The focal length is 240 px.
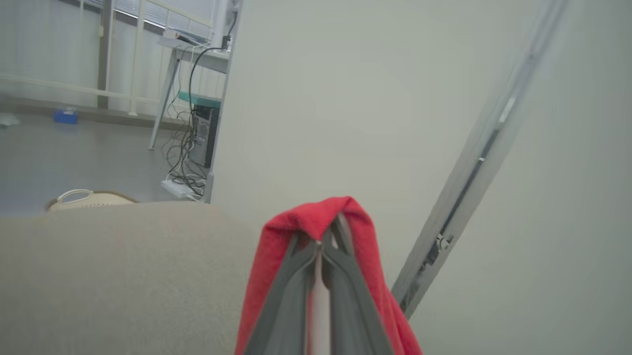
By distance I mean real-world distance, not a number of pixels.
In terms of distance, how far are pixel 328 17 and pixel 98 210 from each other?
741mm

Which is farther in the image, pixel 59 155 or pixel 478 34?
pixel 59 155

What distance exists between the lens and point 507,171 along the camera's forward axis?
464mm

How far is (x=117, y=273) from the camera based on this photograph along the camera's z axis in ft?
1.066

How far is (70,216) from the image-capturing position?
409mm

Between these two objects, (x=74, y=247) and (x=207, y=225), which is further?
(x=207, y=225)

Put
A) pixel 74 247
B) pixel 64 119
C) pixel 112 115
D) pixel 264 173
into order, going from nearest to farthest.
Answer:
pixel 74 247, pixel 264 173, pixel 64 119, pixel 112 115

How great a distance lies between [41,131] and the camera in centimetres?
150.3

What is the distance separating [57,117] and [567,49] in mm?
2680

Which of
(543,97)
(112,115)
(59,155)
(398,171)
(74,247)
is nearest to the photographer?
(74,247)

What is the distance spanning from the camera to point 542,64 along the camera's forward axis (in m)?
0.417

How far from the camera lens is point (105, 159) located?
4.890 ft

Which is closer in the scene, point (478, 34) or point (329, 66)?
point (478, 34)

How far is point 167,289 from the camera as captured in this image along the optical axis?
1.070ft

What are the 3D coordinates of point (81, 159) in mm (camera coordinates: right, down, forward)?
(-1373, -217, 1383)

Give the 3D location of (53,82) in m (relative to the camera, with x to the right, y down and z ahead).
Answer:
(-1.831, -0.799, 1.602)

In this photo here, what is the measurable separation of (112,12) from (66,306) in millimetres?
2316

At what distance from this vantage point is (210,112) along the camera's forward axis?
1494 millimetres

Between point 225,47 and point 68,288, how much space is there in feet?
4.023

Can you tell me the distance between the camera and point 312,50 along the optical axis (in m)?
0.733

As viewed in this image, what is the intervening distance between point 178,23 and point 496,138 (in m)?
2.421

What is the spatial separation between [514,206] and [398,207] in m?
0.228

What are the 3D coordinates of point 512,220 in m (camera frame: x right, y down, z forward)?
(0.381, 0.046, 0.462)
